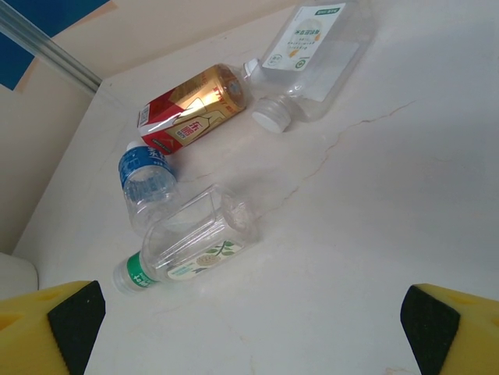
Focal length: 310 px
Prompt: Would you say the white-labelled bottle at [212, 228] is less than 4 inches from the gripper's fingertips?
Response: No.

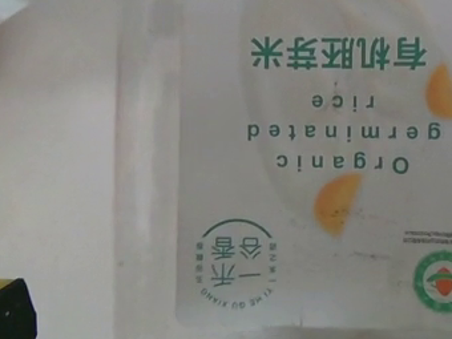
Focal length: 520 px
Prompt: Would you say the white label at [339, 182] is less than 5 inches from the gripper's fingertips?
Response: Yes.

